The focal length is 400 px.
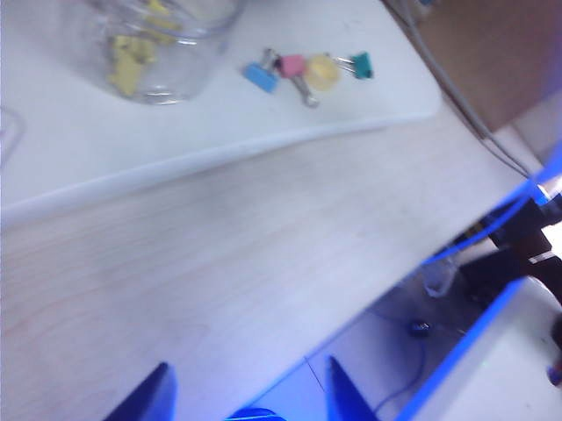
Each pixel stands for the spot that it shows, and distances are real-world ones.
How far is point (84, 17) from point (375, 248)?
0.299 m

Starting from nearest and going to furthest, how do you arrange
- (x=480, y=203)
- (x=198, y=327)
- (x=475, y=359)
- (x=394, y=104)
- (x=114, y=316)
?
(x=114, y=316) → (x=198, y=327) → (x=475, y=359) → (x=394, y=104) → (x=480, y=203)

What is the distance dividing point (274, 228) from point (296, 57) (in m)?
0.148

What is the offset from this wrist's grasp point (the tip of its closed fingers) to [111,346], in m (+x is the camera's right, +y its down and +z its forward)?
(-0.097, 0.043, 0.145)

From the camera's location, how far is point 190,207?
30.7cm

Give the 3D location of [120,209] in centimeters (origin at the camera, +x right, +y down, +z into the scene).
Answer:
(-11.7, -0.2, 27.9)

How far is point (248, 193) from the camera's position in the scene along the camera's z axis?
34.1cm

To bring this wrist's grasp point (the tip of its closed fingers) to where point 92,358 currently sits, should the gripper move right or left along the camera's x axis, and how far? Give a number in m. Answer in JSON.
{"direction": "left", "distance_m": 0.105}

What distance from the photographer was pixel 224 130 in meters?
0.282

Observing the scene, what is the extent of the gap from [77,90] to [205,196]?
0.382 ft

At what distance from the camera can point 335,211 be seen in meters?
0.382

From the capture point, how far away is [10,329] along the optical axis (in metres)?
0.219

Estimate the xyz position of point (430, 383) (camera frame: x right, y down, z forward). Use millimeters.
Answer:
(123, 149, 346)

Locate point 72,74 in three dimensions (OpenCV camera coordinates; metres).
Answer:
(-0.130, -0.083, 0.240)

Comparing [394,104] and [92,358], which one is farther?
[394,104]

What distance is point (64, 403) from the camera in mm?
217

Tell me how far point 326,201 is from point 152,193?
6.38 inches

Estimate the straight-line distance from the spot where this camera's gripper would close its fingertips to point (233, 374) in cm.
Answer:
19.0

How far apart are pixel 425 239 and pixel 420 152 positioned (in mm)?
127

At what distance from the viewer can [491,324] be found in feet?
1.321

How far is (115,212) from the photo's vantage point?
10.87 inches

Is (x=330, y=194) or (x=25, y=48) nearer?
(x=25, y=48)

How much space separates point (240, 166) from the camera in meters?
0.349

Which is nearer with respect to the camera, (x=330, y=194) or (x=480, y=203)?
(x=330, y=194)

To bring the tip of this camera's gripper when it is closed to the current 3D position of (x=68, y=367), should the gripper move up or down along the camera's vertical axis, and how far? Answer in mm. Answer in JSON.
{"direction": "down", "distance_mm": 50}

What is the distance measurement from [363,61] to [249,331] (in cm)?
27.5

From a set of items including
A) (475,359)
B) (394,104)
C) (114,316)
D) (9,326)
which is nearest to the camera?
(9,326)
